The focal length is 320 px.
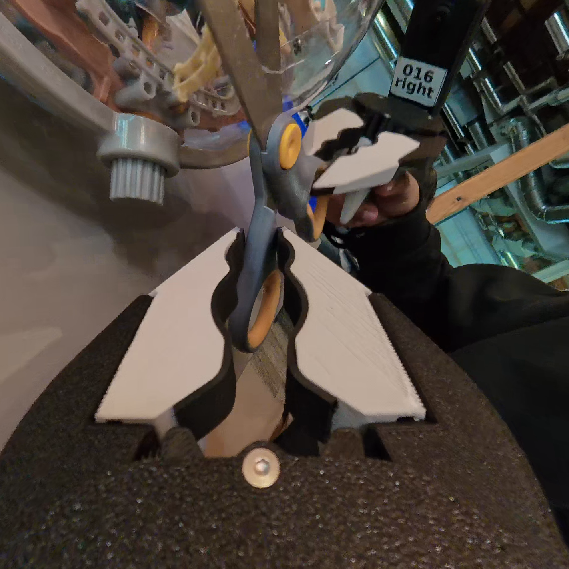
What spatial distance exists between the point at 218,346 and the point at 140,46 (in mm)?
92

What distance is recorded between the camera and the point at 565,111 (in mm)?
3350

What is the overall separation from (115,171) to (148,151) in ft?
0.05

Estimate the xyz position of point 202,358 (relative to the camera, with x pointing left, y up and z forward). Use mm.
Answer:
(20, -17, 75)

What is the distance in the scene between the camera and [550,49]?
3.15 meters

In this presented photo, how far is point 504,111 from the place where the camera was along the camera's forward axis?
3806 mm

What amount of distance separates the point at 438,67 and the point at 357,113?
0.06 metres

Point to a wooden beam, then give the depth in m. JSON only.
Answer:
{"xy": [544, 144], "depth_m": 2.574}

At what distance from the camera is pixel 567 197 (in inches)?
141.23

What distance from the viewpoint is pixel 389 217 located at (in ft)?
1.05

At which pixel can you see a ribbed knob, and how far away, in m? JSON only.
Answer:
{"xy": [137, 169], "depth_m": 0.105}

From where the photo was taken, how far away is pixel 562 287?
4070mm

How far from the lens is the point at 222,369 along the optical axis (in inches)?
2.86

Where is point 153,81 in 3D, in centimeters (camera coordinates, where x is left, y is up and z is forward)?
(4.5, 6.9, 10.1)

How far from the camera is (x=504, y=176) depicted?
8.783 ft
